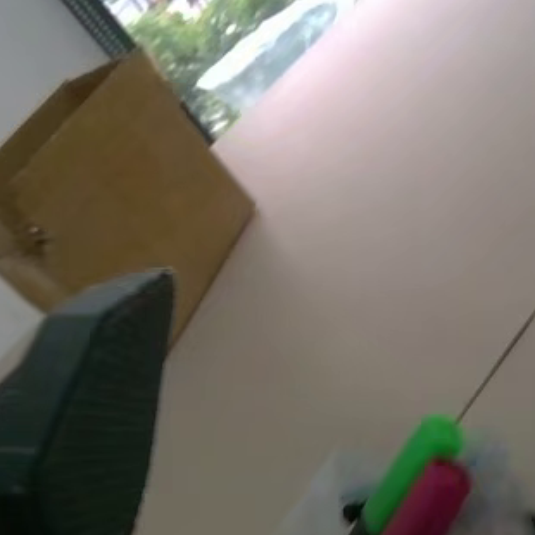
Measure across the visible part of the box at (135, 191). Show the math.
Physical span ~ 15.2 cm
Edge pixels: (31, 301), (196, 127)
Span in pixels = sqrt((196 - 31)**2 + (301 - 127)**2) = 240 px
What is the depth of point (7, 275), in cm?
43.2
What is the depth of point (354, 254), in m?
0.375
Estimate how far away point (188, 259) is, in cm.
44.0
